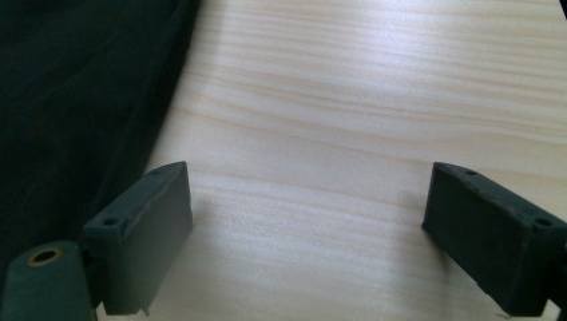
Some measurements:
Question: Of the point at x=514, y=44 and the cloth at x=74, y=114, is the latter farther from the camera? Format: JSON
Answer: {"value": false}

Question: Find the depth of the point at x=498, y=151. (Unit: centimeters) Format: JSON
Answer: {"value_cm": 11.9}

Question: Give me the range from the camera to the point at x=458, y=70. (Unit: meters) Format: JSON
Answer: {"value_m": 0.141}

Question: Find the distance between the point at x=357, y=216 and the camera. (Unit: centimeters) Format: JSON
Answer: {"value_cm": 10.6}

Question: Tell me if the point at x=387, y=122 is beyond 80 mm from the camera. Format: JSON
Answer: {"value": true}

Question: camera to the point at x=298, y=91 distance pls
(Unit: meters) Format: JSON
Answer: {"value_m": 0.133}

